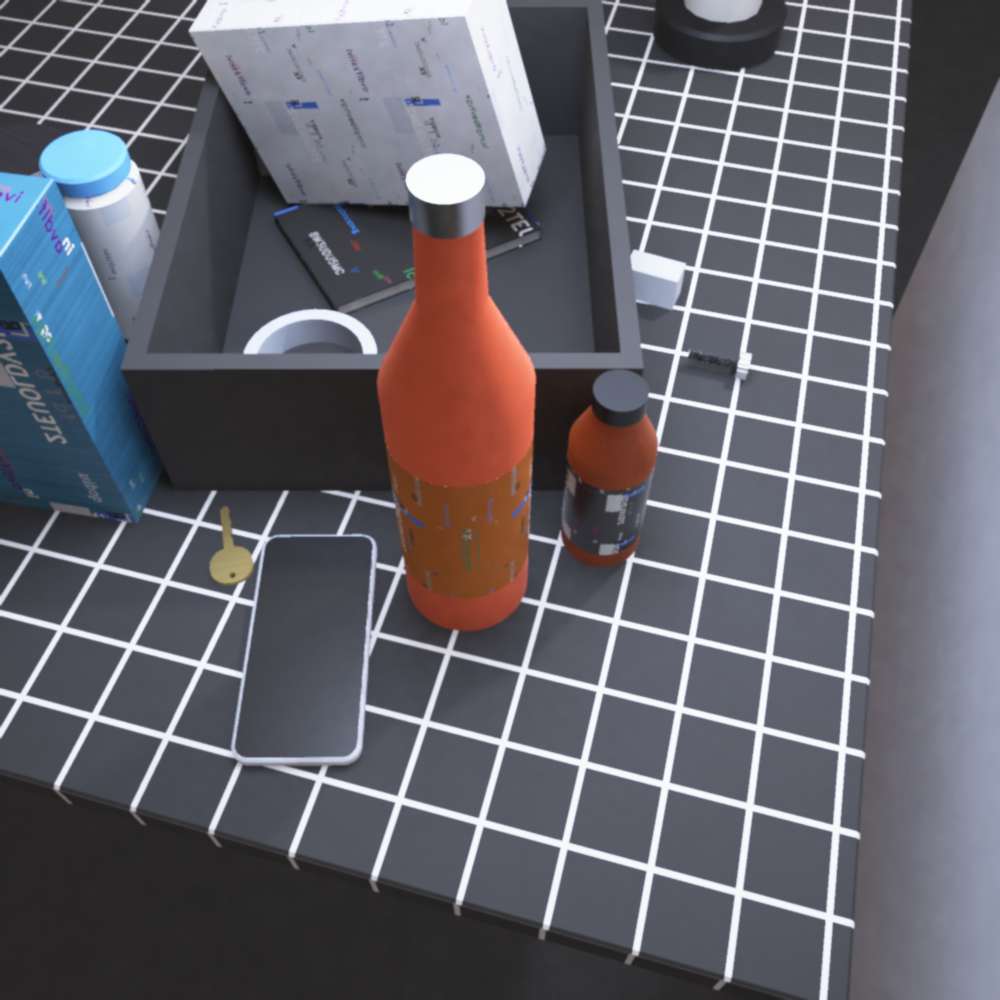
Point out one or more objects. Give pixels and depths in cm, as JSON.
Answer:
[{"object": "jar", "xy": [106, 214], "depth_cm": 65.1}]

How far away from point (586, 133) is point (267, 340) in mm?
310

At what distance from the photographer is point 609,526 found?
0.597 meters

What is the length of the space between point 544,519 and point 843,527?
0.641 feet

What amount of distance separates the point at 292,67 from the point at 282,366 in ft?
0.835

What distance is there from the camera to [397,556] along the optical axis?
0.640 m

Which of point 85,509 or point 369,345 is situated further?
point 369,345

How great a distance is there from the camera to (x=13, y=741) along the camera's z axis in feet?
1.867

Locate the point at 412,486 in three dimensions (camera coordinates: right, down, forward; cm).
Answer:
(-4.4, -0.7, 49.9)

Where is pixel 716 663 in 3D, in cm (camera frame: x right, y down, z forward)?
(12.9, 9.8, 59.7)

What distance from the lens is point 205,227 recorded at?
2.284 feet

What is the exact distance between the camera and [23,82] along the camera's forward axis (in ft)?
3.094

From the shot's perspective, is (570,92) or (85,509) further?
(570,92)

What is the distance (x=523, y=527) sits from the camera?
1.812 ft

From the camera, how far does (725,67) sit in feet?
3.105

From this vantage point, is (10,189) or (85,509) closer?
(10,189)

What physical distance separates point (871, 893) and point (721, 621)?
48.1 centimetres

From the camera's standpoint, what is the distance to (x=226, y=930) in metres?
1.319
